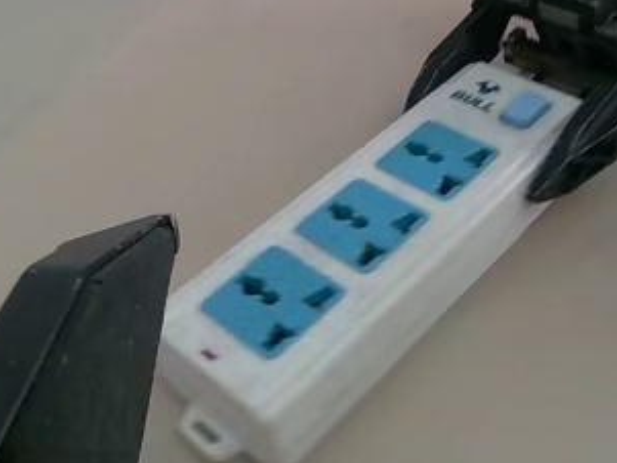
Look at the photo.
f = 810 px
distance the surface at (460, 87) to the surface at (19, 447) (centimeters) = 28.7
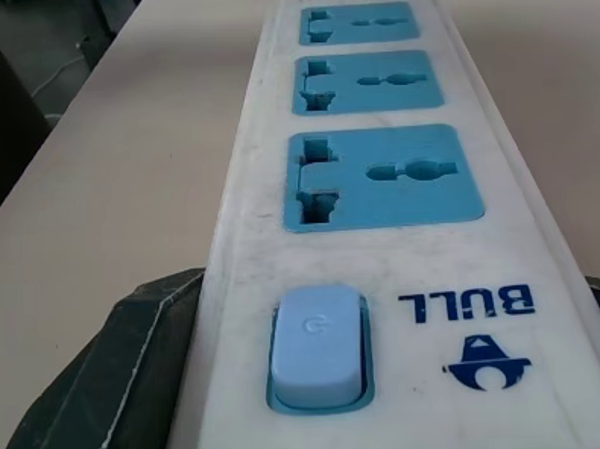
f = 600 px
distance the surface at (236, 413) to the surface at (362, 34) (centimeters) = 12.0
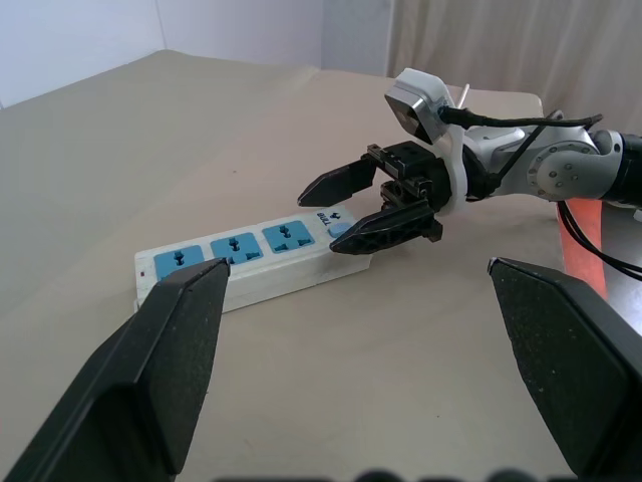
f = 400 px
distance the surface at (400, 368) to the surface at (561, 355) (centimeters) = 19.3
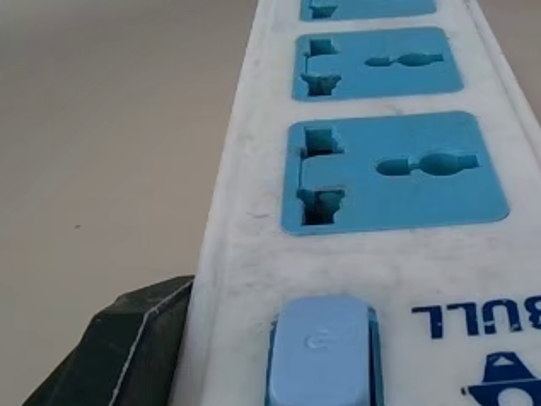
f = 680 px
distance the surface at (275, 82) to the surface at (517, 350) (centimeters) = 7.9
